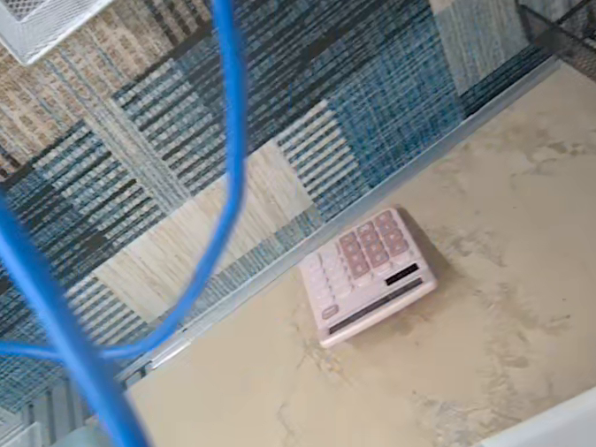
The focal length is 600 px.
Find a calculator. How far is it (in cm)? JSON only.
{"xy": [367, 276], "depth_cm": 59.3}
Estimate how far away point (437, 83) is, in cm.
69.7
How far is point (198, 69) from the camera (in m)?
0.593
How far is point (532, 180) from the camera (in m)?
0.588
